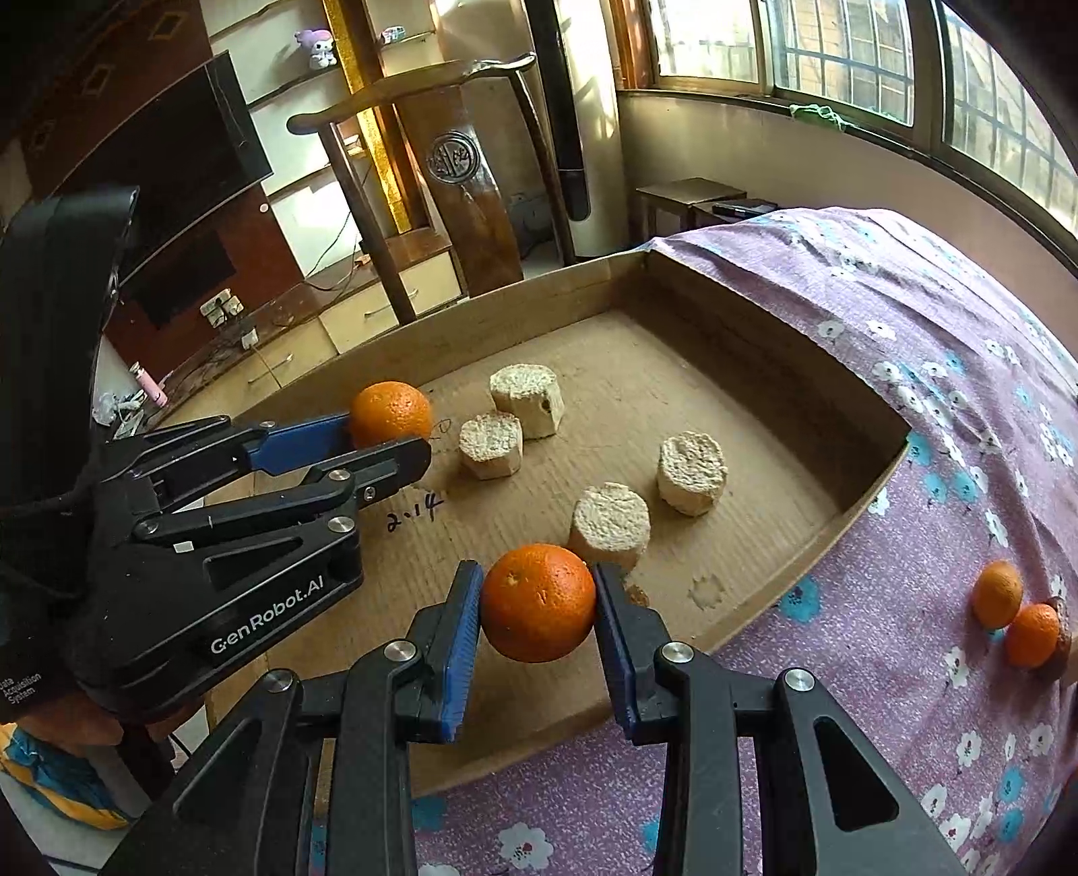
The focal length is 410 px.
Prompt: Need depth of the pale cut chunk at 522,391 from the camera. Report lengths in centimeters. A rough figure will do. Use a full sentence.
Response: The distance between the lens and the pale cut chunk at 522,391 is 18 centimeters.

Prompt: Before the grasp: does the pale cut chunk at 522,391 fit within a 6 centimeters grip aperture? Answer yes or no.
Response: yes

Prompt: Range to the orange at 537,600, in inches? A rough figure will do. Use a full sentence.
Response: The orange at 537,600 appears at a camera distance of 4 inches.

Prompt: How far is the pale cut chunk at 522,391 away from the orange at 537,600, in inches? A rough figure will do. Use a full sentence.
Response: The estimated distance from the orange at 537,600 to the pale cut chunk at 522,391 is 4 inches.

